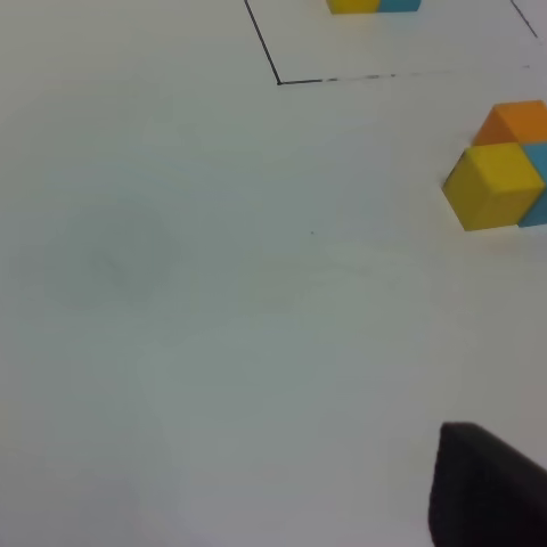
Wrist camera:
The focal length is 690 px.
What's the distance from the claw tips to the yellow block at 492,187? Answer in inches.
14.6 in.

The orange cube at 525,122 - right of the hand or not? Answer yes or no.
yes

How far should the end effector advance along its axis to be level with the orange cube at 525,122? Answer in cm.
Around 35.5 cm forward.

